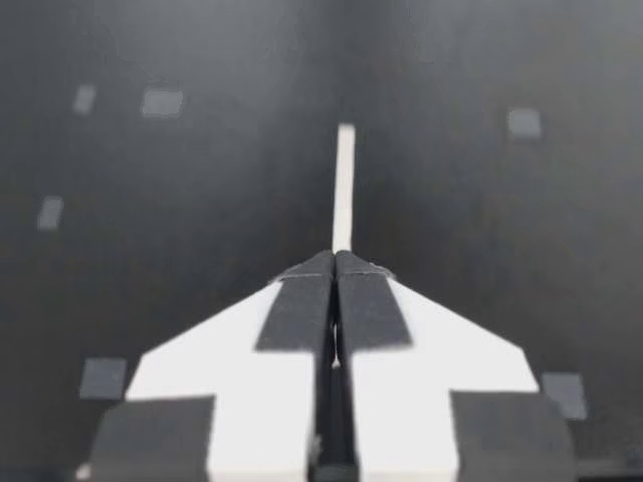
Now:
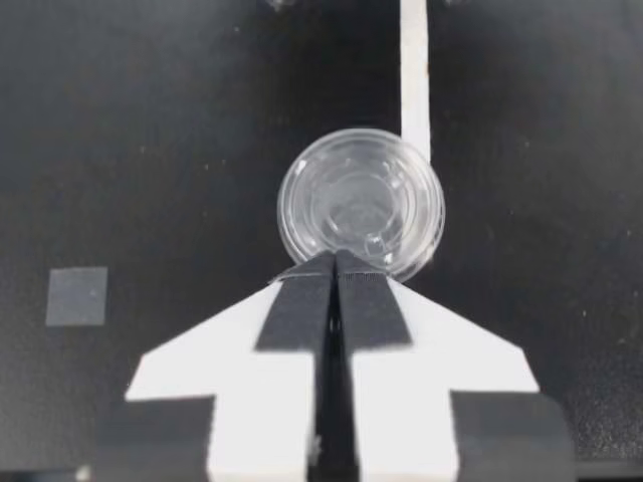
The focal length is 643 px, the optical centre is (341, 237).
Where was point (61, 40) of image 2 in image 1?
[109, 208]
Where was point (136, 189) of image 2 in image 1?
[151, 308]
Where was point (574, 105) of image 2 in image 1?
[441, 270]
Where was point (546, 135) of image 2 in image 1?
[422, 287]
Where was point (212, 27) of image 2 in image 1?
[211, 207]
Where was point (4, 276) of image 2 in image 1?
[53, 362]
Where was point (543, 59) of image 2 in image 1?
[422, 240]
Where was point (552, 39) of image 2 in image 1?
[429, 228]
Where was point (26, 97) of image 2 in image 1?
[81, 244]
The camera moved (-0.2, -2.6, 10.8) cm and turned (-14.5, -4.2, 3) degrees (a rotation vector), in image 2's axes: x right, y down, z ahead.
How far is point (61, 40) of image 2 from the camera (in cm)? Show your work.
Same point in image 1: (109, 208)
Lens distortion: small
Without the rotation = (109, 208) rotated by (14.5, 4.2, -3) degrees = (147, 54)
Disparity in x = 147 - 61 = 86 px
Pixels from centre = 147 - 341 = -194 px
Depth = (focal length * move right - pixels from centre * move ahead) / disparity = (643 * (-0.2) - (-194) * 10.8) / 86 = (-128.6 - (-2095.2)) / 86 = 1966.6 / 86 = 22.9 cm
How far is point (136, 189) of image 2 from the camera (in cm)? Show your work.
Same point in image 1: (151, 308)
Lens distortion: small
Without the rotation = (151, 308) rotated by (14.5, 4.2, -3) degrees = (201, 153)
Disparity in x = 201 - 136 = 65 px
Pixels from centre = 201 - 341 = -140 px
Depth = (focal length * move right - pixels from centre * move ahead) / disparity = (643 * (-0.2) - (-140) * 10.8) / 65 = (-128.6 - (-1512)) / 65 = 1383.4 / 65 = 21.3 cm
